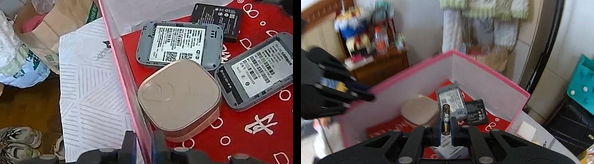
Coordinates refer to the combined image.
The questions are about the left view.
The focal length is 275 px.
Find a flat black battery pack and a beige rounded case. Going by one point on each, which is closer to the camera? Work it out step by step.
Flat black battery pack: pixel (217, 18), depth ≈ 32.9 cm
Beige rounded case: pixel (181, 100), depth ≈ 25.8 cm
Depths: 25.8 < 32.9
Closer to the camera: beige rounded case
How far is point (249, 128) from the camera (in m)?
0.240
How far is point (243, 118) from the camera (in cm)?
24.8
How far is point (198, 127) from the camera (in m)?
0.248
